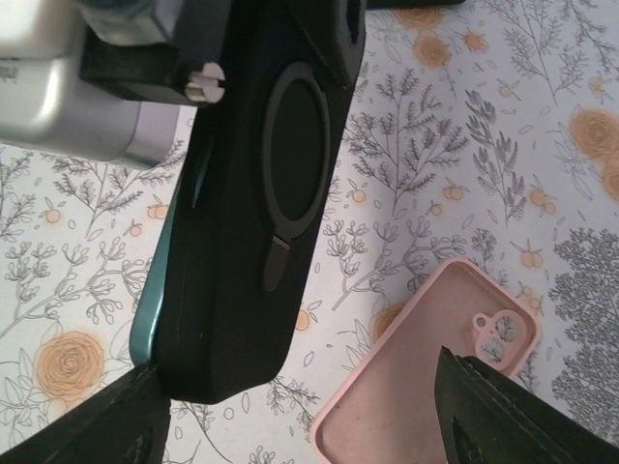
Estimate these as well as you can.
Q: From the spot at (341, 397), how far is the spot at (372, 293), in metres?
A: 0.067
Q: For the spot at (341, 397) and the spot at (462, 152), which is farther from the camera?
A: spot at (462, 152)
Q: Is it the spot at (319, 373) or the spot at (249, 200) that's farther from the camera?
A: spot at (319, 373)
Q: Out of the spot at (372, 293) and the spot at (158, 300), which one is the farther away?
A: spot at (372, 293)
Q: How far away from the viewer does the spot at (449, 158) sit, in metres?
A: 0.303
